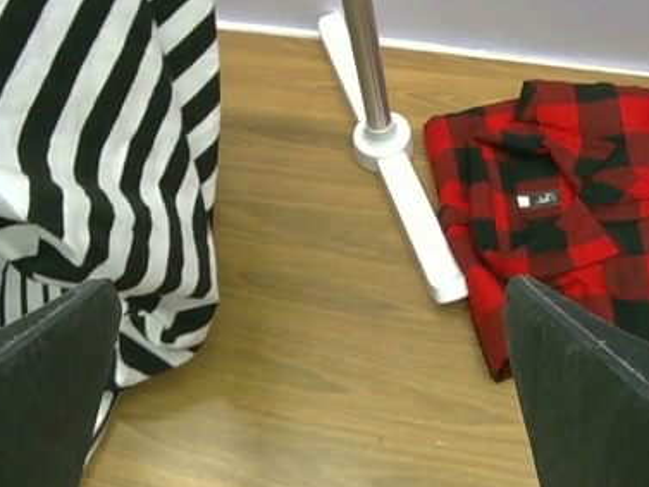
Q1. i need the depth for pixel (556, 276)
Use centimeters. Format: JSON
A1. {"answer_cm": 55}

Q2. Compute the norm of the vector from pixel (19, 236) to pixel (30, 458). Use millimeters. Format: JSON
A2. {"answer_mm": 260}

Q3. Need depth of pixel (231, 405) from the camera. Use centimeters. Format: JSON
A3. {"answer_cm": 57}

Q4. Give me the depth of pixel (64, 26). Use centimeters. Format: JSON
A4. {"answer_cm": 36}

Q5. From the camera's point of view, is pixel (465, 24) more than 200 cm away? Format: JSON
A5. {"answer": false}

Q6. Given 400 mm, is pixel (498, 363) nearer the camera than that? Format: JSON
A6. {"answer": false}

